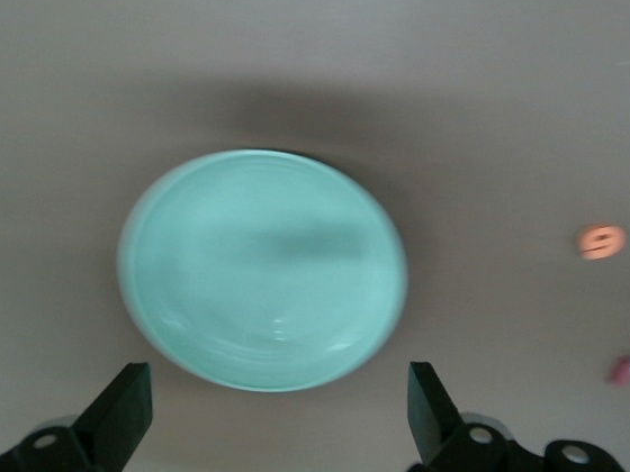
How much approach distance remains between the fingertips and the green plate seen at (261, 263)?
17.0 cm
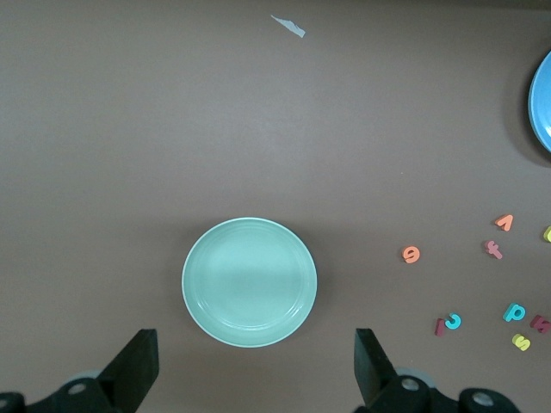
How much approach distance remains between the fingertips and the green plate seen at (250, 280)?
34.3 cm
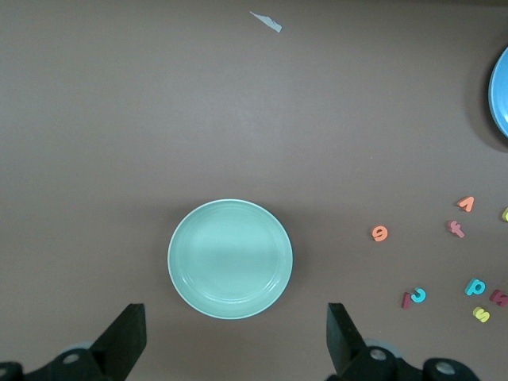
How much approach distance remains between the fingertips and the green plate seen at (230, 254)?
34.2 cm
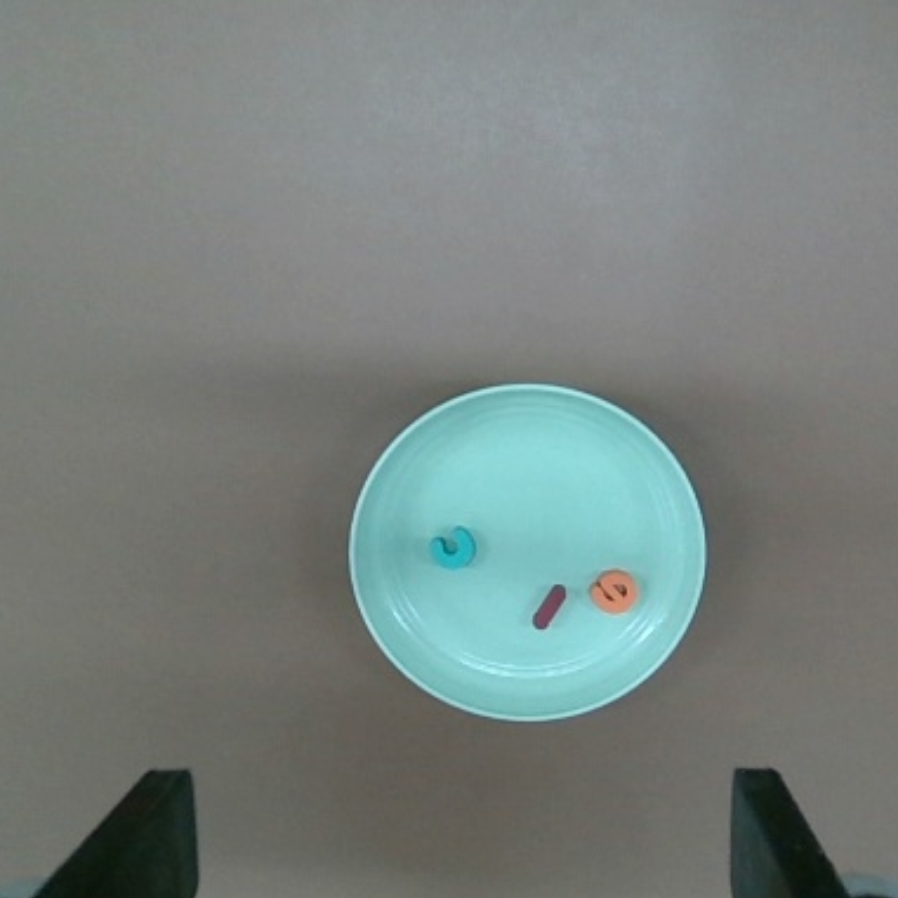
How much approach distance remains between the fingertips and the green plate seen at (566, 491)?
36.2 cm
